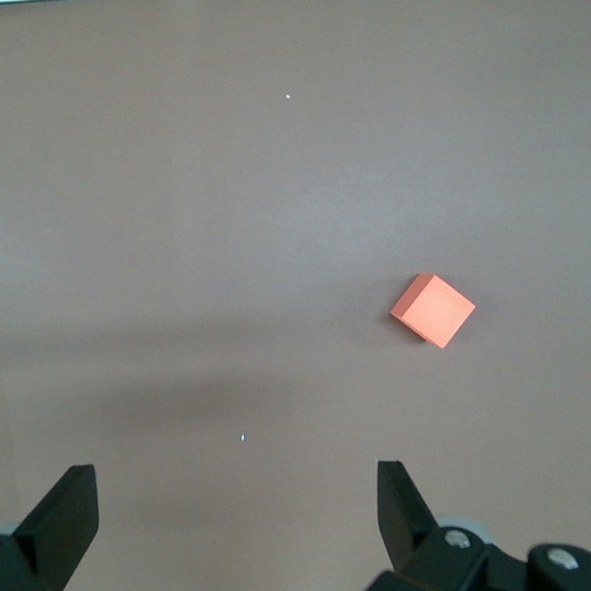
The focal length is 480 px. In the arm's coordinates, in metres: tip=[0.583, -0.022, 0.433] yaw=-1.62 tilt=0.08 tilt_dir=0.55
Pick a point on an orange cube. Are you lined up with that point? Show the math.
Orange cube: pixel (431, 307)
Where the gripper would land: (273, 327)
Gap right in the picture ≈ 0.179 m
Gap up in the picture ≈ 0.029 m
Picture right, in the arm's axes = (cos(yaw), sin(yaw)) = (cos(-1.62), sin(-1.62)) = (-0.049, -0.999)
Picture up, in the arm's axes = (-sin(yaw), cos(yaw)) = (0.999, -0.049)
Move = gap right × picture right + gap up × picture up = 0.179 × (-0.049, -0.999) + 0.029 × (0.999, -0.049) = (0.020, -0.180) m
New position = tip + move = (0.583, -0.022) + (0.020, -0.180) = (0.603, -0.202) m
Distance to move = √(0.020² + (-0.180)²) = 0.181 m
Lined up (within 0.02 m)? 0.181 ≥ 0.02, so no
